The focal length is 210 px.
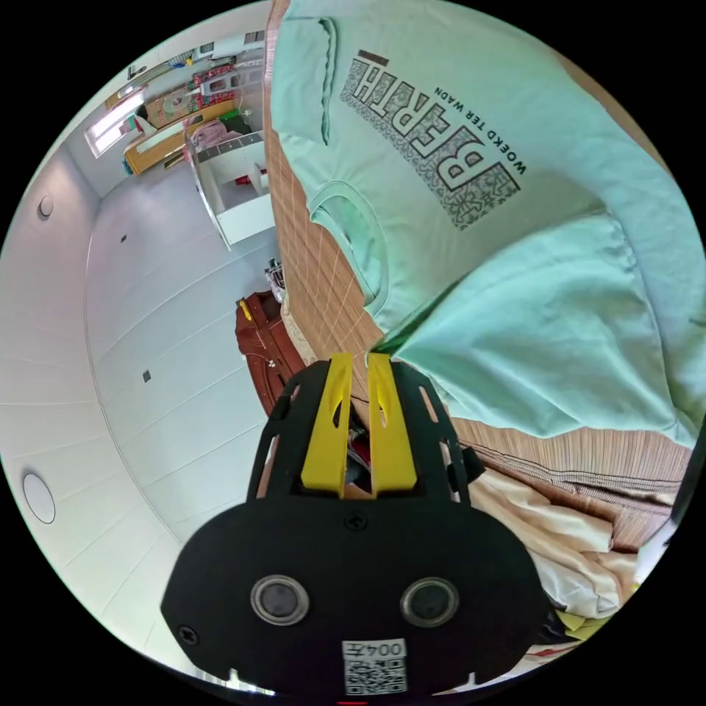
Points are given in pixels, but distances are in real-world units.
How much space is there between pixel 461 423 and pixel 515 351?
18.3cm

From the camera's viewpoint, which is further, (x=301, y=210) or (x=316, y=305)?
(x=316, y=305)

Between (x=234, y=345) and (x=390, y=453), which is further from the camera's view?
(x=234, y=345)

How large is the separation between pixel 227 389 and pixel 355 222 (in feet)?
7.266

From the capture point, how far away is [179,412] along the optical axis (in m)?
1.768

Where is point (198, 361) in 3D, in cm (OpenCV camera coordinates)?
(-172.8, 1.2, 187.0)

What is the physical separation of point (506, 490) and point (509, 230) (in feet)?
1.116

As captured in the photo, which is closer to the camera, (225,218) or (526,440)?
(526,440)

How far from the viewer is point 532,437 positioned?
173 millimetres

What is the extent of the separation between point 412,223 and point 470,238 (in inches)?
2.76

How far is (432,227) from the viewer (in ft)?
0.550

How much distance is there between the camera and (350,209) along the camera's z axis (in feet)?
0.847

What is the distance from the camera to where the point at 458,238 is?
15.2 centimetres

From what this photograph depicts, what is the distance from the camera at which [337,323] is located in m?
0.656

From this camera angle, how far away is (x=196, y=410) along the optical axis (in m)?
1.822

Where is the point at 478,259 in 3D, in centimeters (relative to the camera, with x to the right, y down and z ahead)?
(10.2, -8.5, 14.6)

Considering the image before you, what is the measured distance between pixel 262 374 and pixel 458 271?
81.39 inches

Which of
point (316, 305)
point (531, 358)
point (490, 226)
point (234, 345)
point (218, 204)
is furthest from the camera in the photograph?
point (234, 345)

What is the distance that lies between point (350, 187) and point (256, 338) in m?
1.921

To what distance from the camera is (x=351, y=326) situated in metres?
0.549

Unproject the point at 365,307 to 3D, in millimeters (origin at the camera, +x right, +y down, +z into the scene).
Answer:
(13, -94, 359)

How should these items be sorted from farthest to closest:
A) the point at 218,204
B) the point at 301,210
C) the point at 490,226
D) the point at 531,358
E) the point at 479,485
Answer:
the point at 218,204 → the point at 301,210 → the point at 479,485 → the point at 531,358 → the point at 490,226

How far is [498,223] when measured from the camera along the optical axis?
0.367ft
